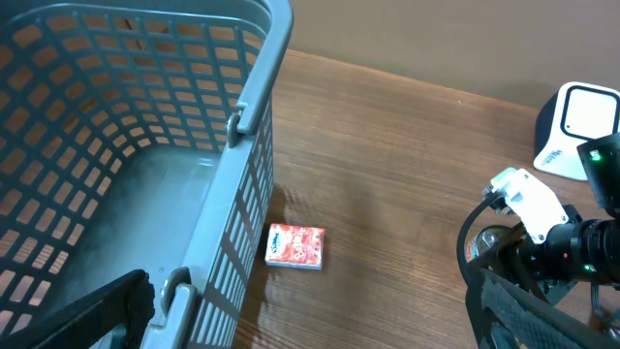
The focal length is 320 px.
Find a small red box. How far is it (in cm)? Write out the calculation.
Pixel: (294, 246)
Opposite edges: (268, 244), (322, 249)
Span in pixels = sqrt((322 - 268)^2 + (249 - 244)^2) = 54 px
Real span: about 7.2 cm
Depth = focal length * real span / span in pixels = 320 * 7.2 / 54 = 42.7 cm
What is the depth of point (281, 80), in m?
0.616
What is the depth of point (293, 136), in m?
0.541
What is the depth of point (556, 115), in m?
0.461
